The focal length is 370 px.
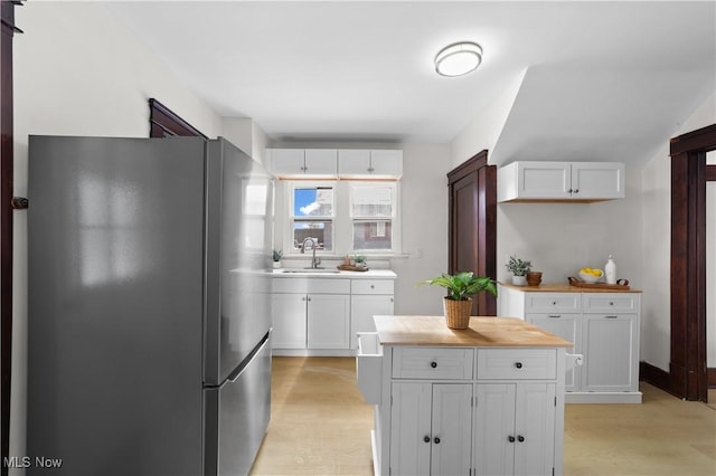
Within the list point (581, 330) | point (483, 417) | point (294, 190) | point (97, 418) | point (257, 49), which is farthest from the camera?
point (294, 190)

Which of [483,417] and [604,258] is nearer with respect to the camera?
[483,417]

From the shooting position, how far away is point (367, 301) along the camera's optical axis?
3896 millimetres

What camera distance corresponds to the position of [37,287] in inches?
54.2

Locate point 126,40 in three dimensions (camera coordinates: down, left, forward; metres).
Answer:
(-1.10, 1.29, 2.04)

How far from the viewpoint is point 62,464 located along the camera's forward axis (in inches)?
55.0

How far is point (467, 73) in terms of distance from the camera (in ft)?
8.04

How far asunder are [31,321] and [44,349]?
11 cm

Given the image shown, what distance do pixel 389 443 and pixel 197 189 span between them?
148 centimetres

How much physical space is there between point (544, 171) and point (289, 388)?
9.28 ft

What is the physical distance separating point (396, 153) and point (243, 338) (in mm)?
2949

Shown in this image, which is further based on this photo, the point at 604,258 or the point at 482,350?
the point at 604,258

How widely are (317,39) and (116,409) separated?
2065 millimetres

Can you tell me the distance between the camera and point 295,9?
72.9 inches

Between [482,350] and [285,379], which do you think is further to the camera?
[285,379]

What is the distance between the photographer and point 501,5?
70.6 inches

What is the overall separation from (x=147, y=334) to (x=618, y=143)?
3.75 metres

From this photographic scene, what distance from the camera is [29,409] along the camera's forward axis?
138cm

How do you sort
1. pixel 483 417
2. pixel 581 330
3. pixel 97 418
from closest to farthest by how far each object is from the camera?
pixel 97 418 → pixel 483 417 → pixel 581 330

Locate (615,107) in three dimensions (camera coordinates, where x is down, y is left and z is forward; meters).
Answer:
(-1.02, -2.03, 2.88)

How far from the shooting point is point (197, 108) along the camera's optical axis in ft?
9.80

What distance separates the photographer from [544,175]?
10.1 ft

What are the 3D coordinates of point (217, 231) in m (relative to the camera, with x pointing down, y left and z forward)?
(-0.02, 0.56, 1.45)
